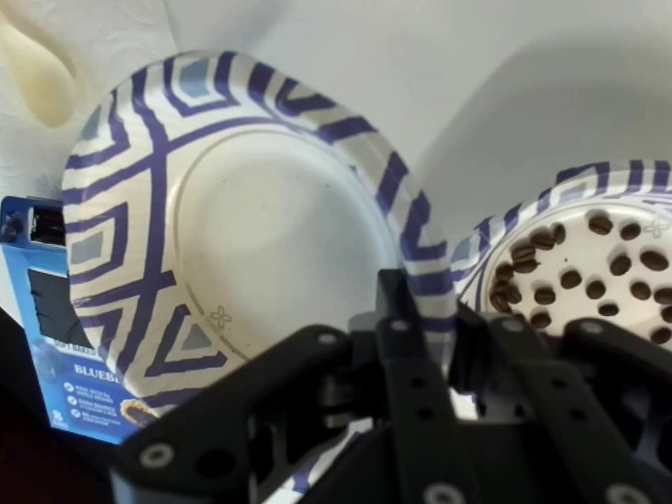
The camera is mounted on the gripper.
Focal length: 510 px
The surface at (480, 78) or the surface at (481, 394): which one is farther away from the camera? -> The surface at (480, 78) is farther.
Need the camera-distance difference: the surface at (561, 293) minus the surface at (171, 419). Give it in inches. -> Roughly 6.7 inches farther from the camera.
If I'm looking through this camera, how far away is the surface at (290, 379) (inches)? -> About 4.1 inches.
